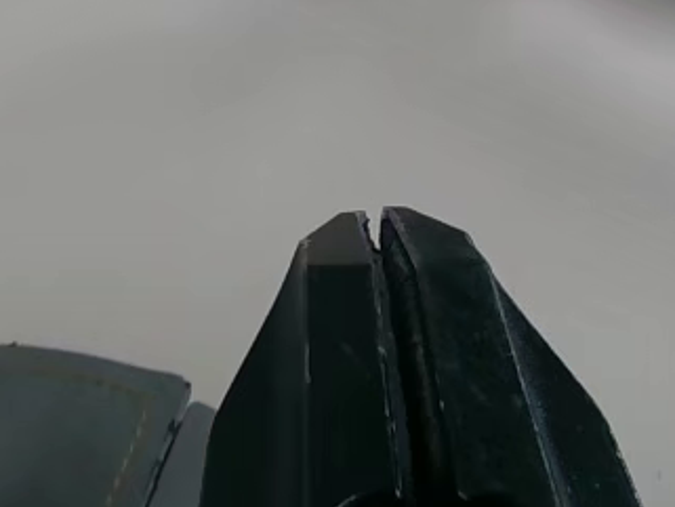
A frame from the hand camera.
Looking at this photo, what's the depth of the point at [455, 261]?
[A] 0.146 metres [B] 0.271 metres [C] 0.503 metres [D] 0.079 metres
D

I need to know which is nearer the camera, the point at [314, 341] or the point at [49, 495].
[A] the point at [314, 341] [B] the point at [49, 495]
A

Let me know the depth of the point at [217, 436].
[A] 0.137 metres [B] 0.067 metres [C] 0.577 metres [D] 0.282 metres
B

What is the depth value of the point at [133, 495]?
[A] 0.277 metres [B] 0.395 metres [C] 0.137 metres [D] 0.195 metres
C

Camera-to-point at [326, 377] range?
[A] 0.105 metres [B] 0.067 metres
B

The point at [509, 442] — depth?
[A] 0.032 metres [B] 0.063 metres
B

